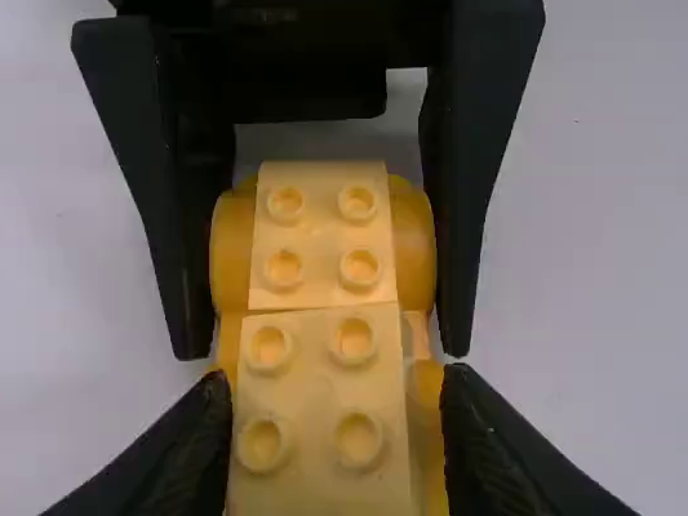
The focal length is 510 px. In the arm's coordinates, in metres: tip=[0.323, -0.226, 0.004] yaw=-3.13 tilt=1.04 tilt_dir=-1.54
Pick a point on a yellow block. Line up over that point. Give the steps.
Yellow block: at (322, 381)
Going straight down, the gripper lands at: (338, 394)
Error right in the image ≈ -0.003 m
Error up in the image ≈ 0.002 m
Image right, in the arm's axes = (cos(yaw), sin(yaw)) = (cos(-3.13), sin(-3.13)) = (-1.000, -0.012)
Image up, in the arm's axes = (-sin(yaw), cos(yaw)) = (0.012, -1.000)
Move = error right · image right + error up · image up = -0.003 · (-1.000, -0.012) + 0.002 · (0.012, -1.000) = (0.003, -0.002) m
Goal = tip + move = (0.323, -0.226) + (0.003, -0.002) = (0.326, -0.228) m
Distance to move = √(0.003² + (-0.002)²) = 0.004 m
Lined up to begin with (within 0.02 m)? 0.004 < 0.02, so yes
